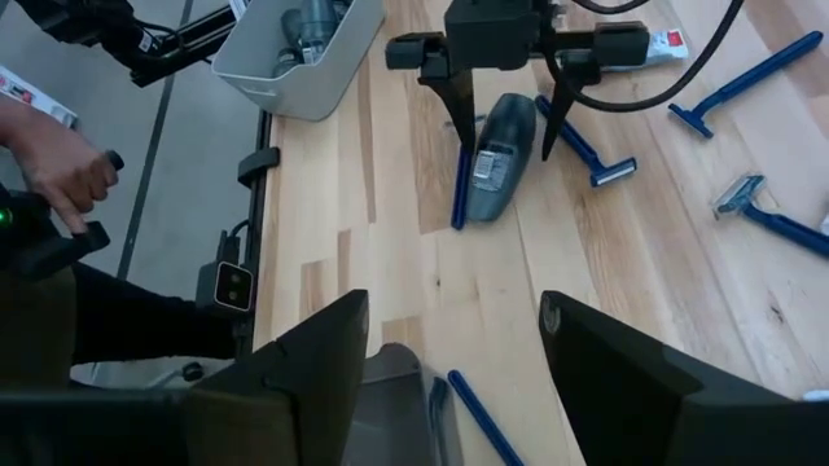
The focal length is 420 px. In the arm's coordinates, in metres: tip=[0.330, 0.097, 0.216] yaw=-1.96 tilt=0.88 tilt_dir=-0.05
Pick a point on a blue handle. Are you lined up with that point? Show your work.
Blue handle: pixel (795, 232)
Where the gripper would land if lowered straight down: (552, 392)
Gap right in the picture ~ 0.170 m
Gap up in the picture ~ 0.091 m
Picture right, in the arm's axes = (cos(yaw), sin(yaw)) = (cos(-1.96), sin(-1.96)) = (-0.379, -0.925)
Picture up, in the arm's axes = (-sin(yaw), cos(yaw)) = (0.925, -0.379)
Move = gap right * picture right + gap up * picture up = 0.170 * (-0.379, -0.925) + 0.091 * (0.925, -0.379) = (0.020, -0.192) m
Target = tip + move = (0.330, 0.097) + (0.020, -0.192) = (0.350, -0.095) m
Length of the move = sqrt(0.020**2 + (-0.192)**2) = 0.193 m
Lined up (within 0.02 m)? 0.193 >= 0.02, so no
